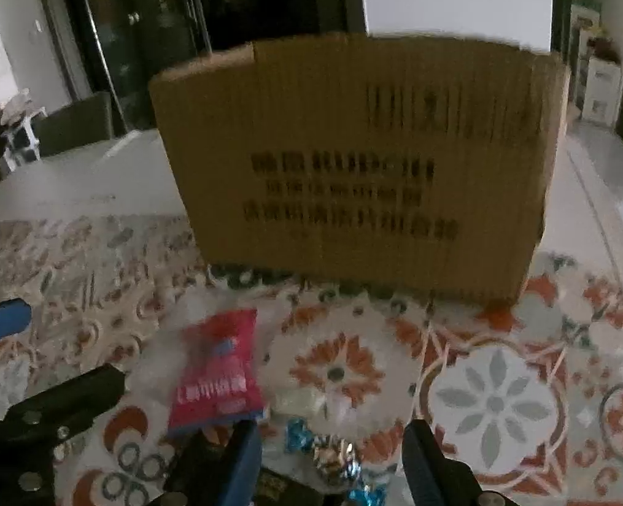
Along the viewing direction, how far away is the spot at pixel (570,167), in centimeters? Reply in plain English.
Close to 36.4 cm.
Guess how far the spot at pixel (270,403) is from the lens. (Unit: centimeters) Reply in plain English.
Around 18.8 cm.
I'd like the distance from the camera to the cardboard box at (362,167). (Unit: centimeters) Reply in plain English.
19.4 cm from the camera.
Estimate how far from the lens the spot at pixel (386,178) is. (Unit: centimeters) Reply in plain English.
It's roughly 19.2 cm from the lens.
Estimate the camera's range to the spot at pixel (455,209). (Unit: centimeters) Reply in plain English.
Estimated at 18.8 cm.
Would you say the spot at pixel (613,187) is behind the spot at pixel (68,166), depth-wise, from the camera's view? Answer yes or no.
Yes
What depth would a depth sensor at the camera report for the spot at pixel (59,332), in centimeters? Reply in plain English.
Somewhere near 27.5 cm.
